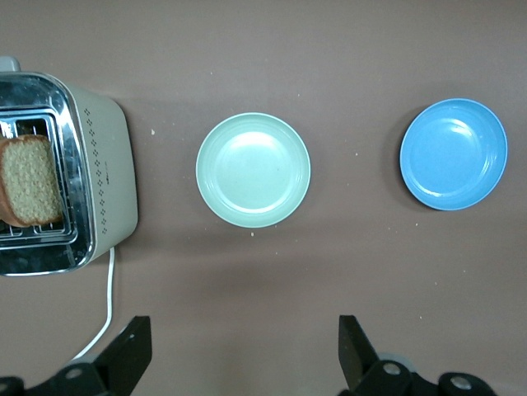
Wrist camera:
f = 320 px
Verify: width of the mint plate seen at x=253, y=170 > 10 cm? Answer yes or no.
Yes.
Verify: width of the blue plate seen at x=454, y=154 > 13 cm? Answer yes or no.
Yes.
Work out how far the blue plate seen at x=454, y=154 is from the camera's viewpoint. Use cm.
~58.1 cm.
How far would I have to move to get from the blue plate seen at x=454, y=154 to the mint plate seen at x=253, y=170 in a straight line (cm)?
~36.9 cm.
